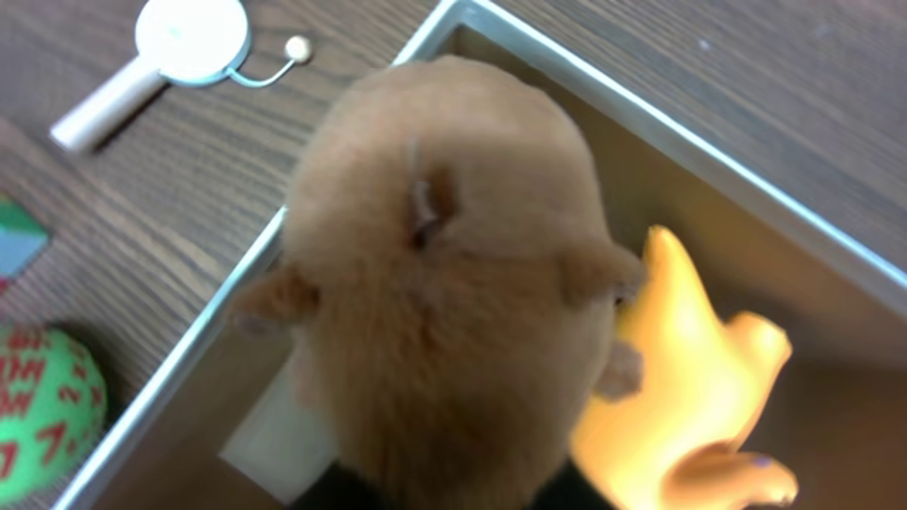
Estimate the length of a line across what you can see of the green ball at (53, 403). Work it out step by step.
True size ≈ 5.6 cm
Endpoints: (53, 330), (53, 480)
Size in the image = 480 - 330 = 150 px
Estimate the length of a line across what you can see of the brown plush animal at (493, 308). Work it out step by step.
True size ≈ 6.3 cm
Endpoints: (288, 213), (605, 361)
Size in the image = √((605 - 288)² + (361 - 213)²) = 350 px
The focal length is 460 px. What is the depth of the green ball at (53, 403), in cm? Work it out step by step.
Depth = focal length × true size / size in the image = 460 × 5.6 / 150 = 17.2 cm
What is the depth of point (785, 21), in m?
0.236
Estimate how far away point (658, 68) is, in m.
0.231
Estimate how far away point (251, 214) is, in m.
0.218
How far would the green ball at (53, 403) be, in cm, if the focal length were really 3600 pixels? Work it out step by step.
Depth = focal length × true size / size in the image = 3600 × 5.6 / 150 = 134.4 cm
